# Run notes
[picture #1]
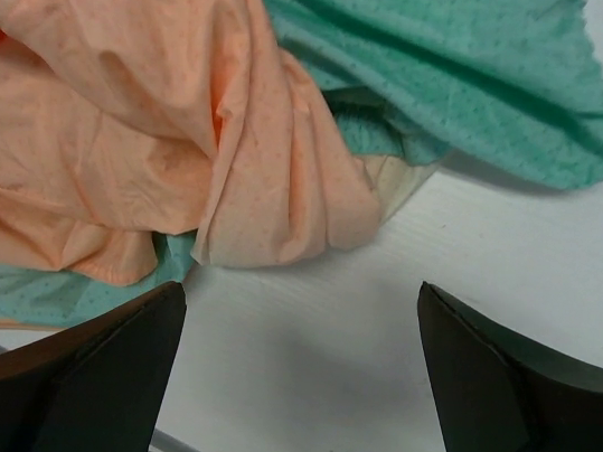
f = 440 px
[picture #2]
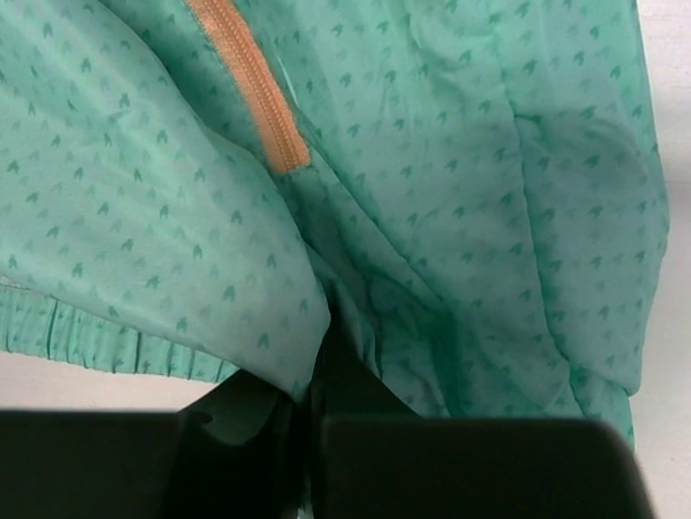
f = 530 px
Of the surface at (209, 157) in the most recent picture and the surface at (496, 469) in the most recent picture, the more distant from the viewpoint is the surface at (209, 157) in the most recent picture.
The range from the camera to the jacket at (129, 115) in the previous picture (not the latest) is 164 mm.
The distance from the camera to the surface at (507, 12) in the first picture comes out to 174 mm.
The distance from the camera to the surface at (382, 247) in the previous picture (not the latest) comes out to 227 mm.
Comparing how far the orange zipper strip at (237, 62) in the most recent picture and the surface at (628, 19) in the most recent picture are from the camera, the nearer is the surface at (628, 19) in the most recent picture.
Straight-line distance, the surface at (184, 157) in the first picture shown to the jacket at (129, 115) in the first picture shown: 29 mm.
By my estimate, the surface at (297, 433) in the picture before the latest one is 247 mm from the camera.
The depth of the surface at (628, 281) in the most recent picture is 104 mm.
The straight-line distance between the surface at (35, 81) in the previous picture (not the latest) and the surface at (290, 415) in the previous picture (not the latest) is 209 mm.
